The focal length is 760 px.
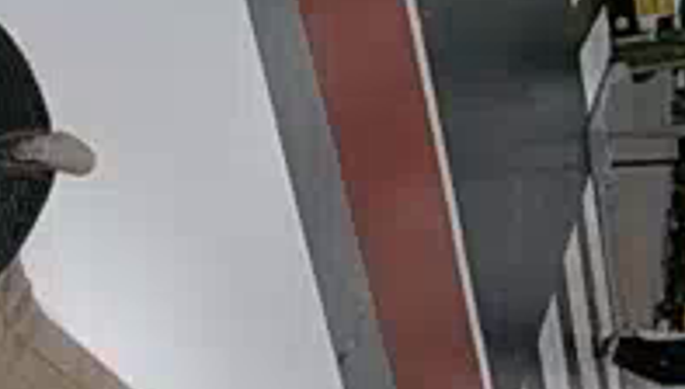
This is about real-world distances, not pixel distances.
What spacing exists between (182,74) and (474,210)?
10.724 feet

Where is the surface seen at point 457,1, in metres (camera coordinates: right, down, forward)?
(0.539, -0.919, 3.563)

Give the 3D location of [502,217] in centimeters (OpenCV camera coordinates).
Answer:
(83.5, 11.4, 404.3)

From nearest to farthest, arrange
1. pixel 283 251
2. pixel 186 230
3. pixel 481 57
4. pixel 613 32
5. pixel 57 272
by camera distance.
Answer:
pixel 57 272 → pixel 186 230 → pixel 283 251 → pixel 481 57 → pixel 613 32

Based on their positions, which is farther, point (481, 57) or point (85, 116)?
point (481, 57)

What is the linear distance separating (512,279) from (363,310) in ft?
6.128

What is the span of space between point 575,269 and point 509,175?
66.81 inches

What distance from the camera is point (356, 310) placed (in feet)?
8.002

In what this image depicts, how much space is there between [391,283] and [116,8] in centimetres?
237.9

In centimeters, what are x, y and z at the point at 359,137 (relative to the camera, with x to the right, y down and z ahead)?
(5.4, -19.5, 253.6)

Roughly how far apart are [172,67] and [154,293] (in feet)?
0.423

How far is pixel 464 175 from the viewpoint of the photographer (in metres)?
3.542

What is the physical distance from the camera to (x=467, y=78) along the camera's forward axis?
3.648 m

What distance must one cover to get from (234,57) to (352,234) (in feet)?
6.504

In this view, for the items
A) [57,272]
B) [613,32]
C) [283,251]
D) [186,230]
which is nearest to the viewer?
[57,272]

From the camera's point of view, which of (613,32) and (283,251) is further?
(613,32)

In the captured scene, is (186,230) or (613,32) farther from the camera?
(613,32)

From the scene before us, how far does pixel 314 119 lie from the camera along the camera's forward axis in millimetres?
2247

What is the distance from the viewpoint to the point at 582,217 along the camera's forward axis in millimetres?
5922

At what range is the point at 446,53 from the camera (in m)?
3.394

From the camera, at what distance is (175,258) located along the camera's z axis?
1.406 ft

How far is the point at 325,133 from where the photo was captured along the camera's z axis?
229.9 centimetres

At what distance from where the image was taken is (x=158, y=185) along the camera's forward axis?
41.6 centimetres
